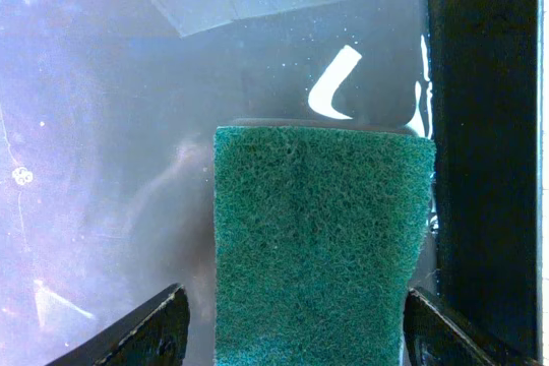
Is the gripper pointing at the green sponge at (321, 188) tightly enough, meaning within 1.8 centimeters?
Nope
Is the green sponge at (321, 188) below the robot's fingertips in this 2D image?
Nope
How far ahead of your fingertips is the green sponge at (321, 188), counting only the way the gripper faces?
0.3 inches
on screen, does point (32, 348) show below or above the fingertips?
Below
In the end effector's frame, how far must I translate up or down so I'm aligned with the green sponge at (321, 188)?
1.3 inches up
